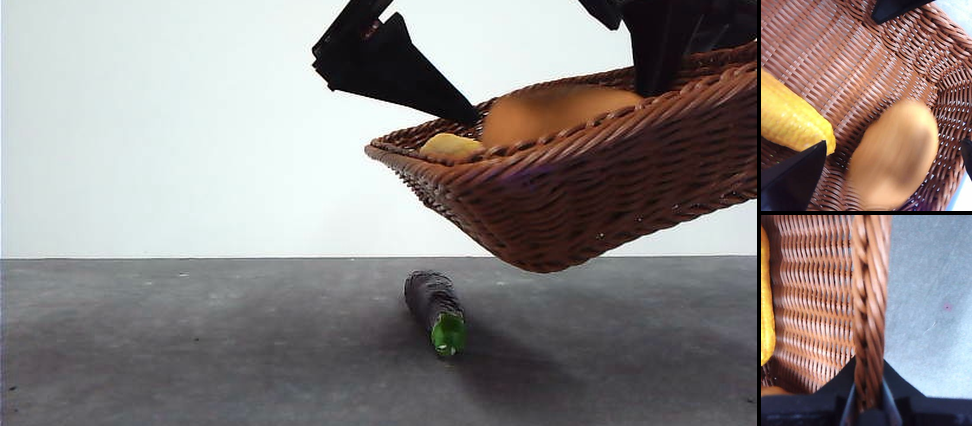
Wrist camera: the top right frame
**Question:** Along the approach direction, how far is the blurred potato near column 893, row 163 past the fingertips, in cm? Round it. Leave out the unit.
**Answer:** 6

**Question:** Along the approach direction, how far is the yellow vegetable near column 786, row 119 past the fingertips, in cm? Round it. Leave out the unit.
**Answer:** 6

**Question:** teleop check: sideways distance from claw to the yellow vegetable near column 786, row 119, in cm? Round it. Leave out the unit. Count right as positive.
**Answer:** -10

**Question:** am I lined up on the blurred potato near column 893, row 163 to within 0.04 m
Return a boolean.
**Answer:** false

